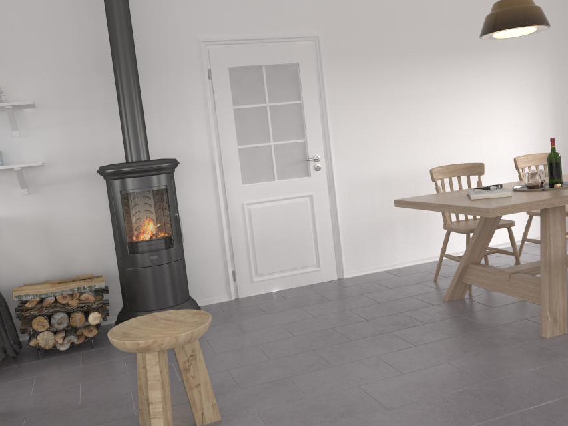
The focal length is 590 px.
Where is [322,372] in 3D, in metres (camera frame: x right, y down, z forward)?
(0.20, 0.82, 3.05)

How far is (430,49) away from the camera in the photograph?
5.24 meters

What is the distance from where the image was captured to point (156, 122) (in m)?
4.54

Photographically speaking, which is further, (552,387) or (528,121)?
(528,121)

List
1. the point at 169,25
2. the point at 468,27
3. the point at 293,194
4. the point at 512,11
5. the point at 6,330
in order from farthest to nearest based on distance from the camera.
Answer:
the point at 468,27, the point at 293,194, the point at 169,25, the point at 6,330, the point at 512,11

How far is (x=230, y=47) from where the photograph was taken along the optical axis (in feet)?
15.4

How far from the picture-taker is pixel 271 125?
191 inches

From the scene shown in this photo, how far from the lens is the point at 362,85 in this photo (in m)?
5.05

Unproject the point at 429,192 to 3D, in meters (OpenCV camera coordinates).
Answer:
(1.32, -0.18, 5.33)

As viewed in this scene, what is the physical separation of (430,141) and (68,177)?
3.06 metres

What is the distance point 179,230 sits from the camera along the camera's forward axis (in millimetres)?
4193

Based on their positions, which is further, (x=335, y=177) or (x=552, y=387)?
(x=335, y=177)

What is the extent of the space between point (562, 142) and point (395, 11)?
2178mm

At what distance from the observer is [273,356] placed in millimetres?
3373

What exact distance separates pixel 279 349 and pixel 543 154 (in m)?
2.88

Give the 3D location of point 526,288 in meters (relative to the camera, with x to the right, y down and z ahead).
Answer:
(1.42, 0.44, 3.43)

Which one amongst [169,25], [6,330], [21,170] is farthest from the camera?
[169,25]

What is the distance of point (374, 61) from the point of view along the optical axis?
5077 mm

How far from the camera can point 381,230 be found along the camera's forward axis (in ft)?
17.1

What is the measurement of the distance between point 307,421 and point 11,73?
127 inches

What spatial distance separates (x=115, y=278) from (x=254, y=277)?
109cm

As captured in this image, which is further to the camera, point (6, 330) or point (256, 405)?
point (6, 330)

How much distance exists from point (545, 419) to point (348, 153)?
10.1 feet
